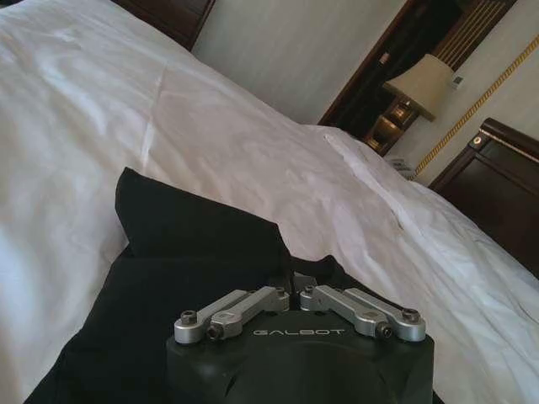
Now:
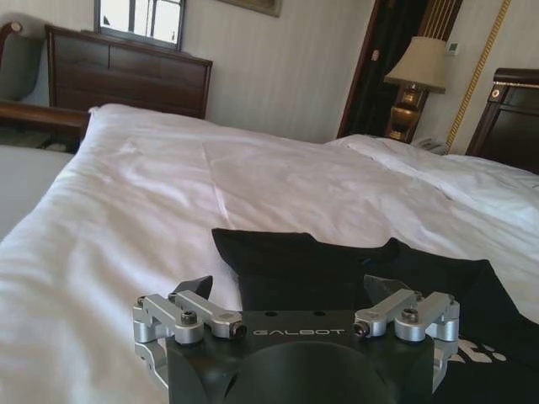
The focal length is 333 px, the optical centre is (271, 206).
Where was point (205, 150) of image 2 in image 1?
[164, 77]
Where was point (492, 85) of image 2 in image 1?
[477, 131]
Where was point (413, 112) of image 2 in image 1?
[398, 128]
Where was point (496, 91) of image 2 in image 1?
[478, 138]
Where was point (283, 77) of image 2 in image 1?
[288, 42]
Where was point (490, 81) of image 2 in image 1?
[477, 126]
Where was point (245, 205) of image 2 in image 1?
[176, 158]
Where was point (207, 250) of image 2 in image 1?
[89, 199]
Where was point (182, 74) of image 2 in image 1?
out of view
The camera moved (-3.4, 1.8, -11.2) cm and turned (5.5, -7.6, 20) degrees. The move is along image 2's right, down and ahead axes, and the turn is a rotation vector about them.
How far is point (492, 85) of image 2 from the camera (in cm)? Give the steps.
Same point in image 1: (477, 131)
Lens distortion: small
Corrected for the turn = (477, 131) rotated by (-5.5, 7.6, -20) degrees = (499, 81)
Parallax in x = 499 − 492 = 7 px, too small to triangulate
Estimated depth ≈ 207.4 cm
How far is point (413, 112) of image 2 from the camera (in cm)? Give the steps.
Same point in image 1: (398, 128)
Lens distortion: small
Corrected for the turn = (398, 128) rotated by (-5.5, 7.6, -20) degrees = (416, 110)
Parallax in x = 416 − 413 = 3 px, too small to triangulate
Estimated depth ≈ 241.0 cm
